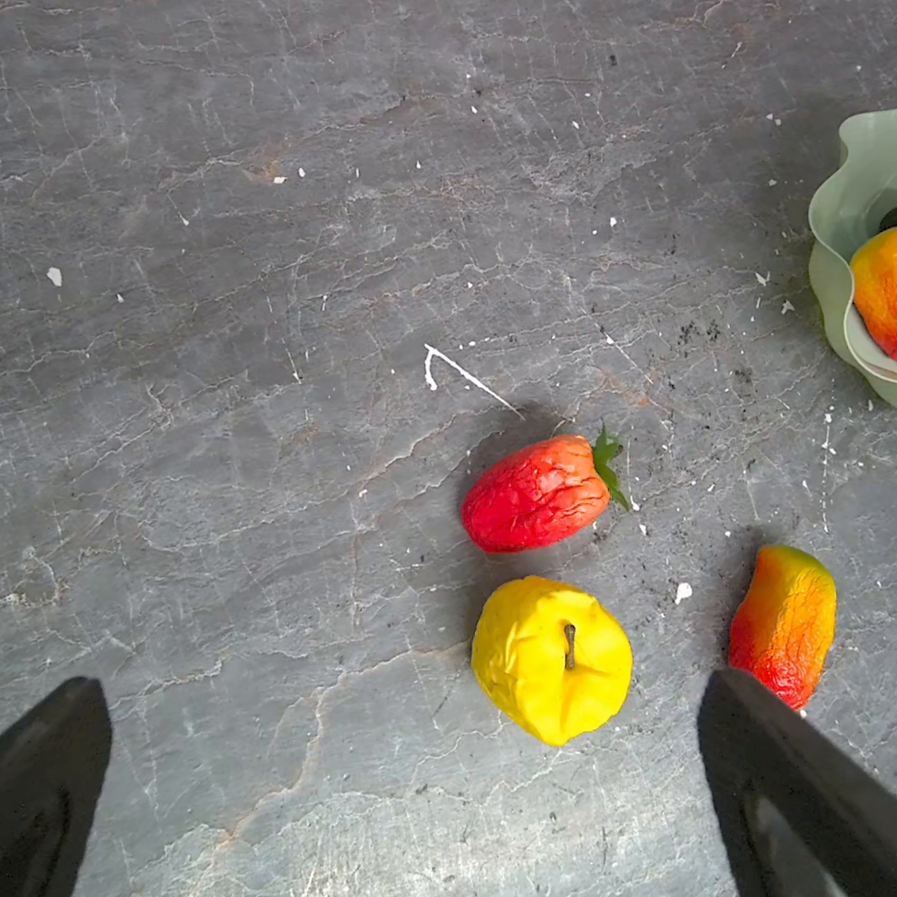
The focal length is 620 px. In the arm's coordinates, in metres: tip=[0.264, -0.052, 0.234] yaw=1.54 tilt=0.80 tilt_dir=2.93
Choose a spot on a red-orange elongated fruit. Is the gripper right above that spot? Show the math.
Red-orange elongated fruit: pixel (784, 625)
Where the gripper would land: (313, 632)
Offset right in the image ≈ 0.245 m
Offset up in the image ≈ 0.001 m
Image right, in the arm's axes = (cos(yaw), sin(yaw)) = (cos(1.54), sin(1.54)) = (0.031, 1.000)
Image up, in the arm's axes = (-sin(yaw), cos(yaw)) = (-1.000, 0.031)
Move = offset right × image right + offset up × image up = 0.245 × (0.031, 1.000) + 0.001 × (-1.000, 0.031) = (0.007, 0.245) m
New position = tip + move = (0.264, -0.052) + (0.007, 0.245) = (0.271, 0.193) m
Distance to move = √(0.007² + 0.245²) = 0.245 m
Lined up (within 0.02 m)? 0.245 ≥ 0.02, so no
